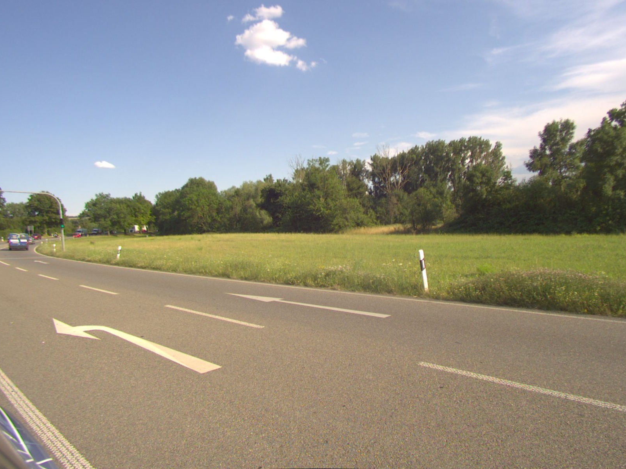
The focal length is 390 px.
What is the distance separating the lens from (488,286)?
8.10 metres

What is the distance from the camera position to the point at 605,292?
6.80 metres

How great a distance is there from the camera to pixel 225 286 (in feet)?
38.4

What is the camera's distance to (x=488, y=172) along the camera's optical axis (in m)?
42.8

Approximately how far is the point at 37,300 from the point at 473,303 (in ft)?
33.9

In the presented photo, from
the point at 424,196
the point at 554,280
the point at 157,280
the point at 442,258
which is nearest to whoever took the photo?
the point at 554,280

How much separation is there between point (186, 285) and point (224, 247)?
16673mm

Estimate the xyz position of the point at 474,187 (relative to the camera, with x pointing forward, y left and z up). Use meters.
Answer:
(43.36, -18.12, 5.10)

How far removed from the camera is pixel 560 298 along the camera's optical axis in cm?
714

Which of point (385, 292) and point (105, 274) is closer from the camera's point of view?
point (385, 292)

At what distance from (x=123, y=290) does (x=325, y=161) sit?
5808 centimetres

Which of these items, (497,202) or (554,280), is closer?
(554,280)

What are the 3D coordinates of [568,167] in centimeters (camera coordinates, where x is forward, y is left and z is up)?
(4022, -2675, 688)

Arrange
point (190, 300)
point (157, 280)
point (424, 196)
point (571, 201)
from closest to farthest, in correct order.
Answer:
point (190, 300) → point (157, 280) → point (571, 201) → point (424, 196)

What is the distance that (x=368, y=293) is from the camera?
9671mm

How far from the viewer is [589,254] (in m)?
15.1

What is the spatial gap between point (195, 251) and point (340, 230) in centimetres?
4412

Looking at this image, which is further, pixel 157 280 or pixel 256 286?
pixel 157 280

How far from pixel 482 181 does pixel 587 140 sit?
10555 mm

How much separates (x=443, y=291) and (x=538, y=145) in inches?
1705

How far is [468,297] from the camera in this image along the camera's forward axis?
807 cm

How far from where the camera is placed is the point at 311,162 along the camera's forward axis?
6914cm

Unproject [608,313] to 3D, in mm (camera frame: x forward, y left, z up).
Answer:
(6546, -5046, -1313)
